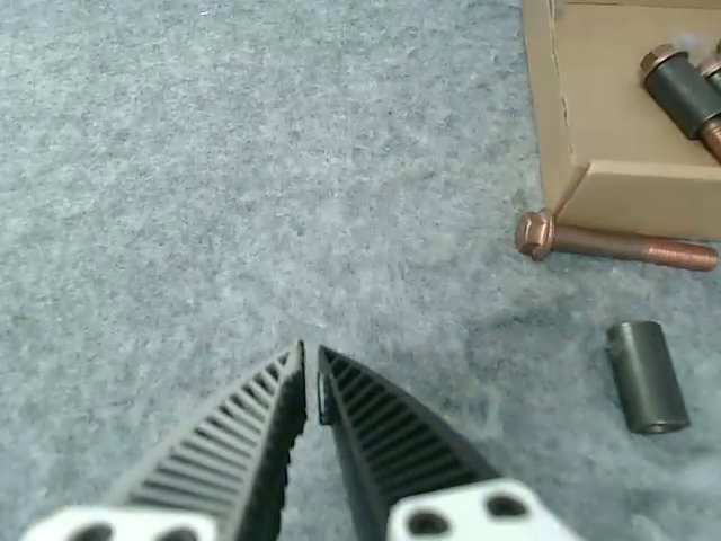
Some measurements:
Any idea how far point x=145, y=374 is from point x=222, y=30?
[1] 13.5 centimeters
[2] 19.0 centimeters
2
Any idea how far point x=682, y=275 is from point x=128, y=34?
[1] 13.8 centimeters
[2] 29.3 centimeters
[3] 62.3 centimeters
2
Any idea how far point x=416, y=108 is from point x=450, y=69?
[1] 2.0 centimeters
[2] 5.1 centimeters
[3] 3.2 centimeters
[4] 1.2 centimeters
3
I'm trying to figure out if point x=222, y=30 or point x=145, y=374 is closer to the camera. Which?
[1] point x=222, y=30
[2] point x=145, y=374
2
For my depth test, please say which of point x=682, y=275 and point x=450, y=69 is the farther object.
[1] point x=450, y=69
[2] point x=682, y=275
1
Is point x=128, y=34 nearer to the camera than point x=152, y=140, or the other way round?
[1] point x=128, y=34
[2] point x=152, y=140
2
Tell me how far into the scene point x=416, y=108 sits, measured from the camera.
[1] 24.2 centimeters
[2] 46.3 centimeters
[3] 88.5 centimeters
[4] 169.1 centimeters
1
